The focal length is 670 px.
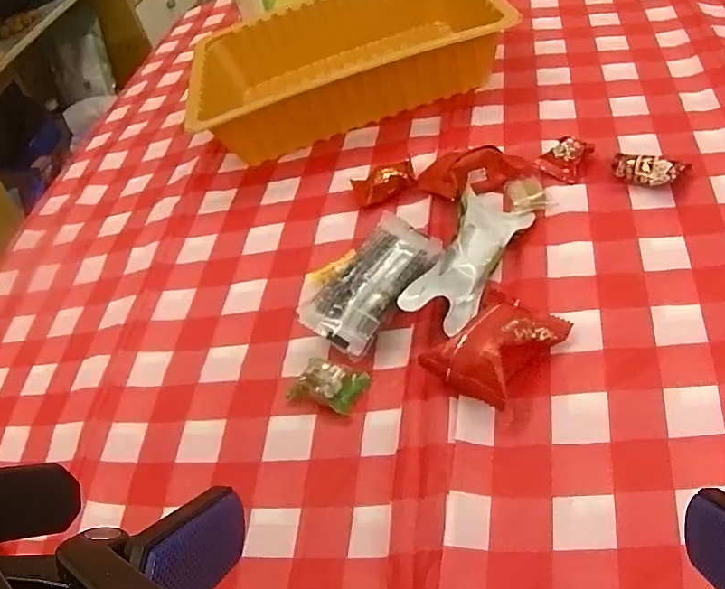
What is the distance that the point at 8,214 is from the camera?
3.479 ft

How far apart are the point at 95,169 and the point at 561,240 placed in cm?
49.5

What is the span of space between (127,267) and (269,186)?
0.132 metres

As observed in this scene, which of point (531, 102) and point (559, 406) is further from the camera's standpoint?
point (531, 102)

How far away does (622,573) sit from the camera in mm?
255

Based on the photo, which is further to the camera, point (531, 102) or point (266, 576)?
point (531, 102)

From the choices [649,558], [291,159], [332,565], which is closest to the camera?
[649,558]

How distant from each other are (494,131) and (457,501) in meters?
0.301

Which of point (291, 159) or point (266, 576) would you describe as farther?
point (291, 159)

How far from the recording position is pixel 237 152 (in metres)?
0.545

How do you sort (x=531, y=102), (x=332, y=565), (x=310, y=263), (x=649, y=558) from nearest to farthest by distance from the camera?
1. (x=649, y=558)
2. (x=332, y=565)
3. (x=310, y=263)
4. (x=531, y=102)

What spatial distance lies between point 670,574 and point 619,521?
3.4 centimetres

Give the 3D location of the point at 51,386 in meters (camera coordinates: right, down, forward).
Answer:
(-0.229, 0.063, 0.453)

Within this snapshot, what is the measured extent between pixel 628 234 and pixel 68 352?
0.401 metres

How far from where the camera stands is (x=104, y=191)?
0.628 metres

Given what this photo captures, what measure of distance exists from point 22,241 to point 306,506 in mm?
449

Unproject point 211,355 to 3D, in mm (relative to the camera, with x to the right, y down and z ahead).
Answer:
(-97, 38, 423)

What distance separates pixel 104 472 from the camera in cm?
38.1

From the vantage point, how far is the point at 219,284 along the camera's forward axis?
47.0 centimetres

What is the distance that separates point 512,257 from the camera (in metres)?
0.401

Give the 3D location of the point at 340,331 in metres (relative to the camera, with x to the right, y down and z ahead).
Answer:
(-0.012, 0.021, 0.375)

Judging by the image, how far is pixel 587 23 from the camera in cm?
58.9

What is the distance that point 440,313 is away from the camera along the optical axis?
38.4 centimetres
